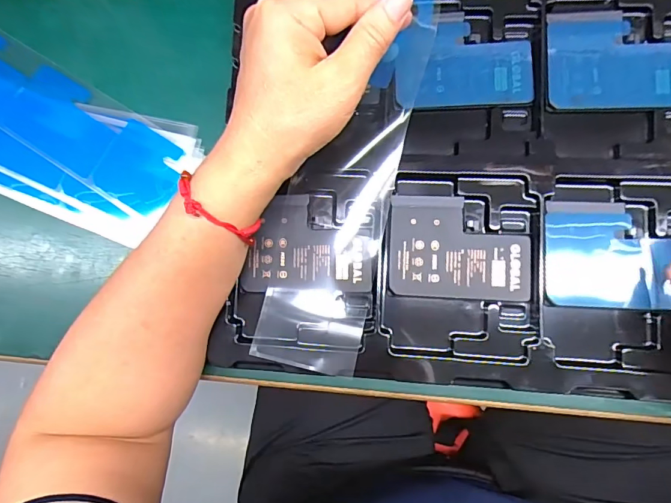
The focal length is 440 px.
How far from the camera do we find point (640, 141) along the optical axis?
0.296m

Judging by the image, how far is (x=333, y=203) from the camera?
29.7cm

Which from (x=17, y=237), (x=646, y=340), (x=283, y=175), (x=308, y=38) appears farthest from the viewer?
(x=17, y=237)

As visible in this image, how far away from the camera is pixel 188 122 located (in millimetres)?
329

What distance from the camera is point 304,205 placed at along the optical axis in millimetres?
296

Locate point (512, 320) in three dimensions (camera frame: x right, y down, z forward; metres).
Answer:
(0.113, 0.044, 0.290)

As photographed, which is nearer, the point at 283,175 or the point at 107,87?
the point at 283,175

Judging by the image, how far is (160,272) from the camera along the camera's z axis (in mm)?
236

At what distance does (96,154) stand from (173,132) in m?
0.060

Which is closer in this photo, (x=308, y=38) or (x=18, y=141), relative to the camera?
(x=308, y=38)

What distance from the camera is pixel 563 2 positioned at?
303mm

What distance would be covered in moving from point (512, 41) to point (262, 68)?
0.187m

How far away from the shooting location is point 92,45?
13.06 inches

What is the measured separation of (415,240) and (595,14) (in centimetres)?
19.2

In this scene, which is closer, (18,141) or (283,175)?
(283,175)

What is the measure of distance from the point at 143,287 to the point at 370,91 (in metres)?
0.196

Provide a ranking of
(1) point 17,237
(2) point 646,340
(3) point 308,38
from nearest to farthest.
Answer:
(3) point 308,38
(2) point 646,340
(1) point 17,237

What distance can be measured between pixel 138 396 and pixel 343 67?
0.704 ft

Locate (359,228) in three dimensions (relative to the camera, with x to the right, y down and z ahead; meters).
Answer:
(0.016, -0.015, 0.296)

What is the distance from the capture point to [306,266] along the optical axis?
0.959 feet

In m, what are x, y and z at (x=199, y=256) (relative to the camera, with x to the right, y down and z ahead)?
(-0.076, 0.002, 0.239)

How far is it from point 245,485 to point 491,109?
0.438m

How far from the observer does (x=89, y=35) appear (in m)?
0.333
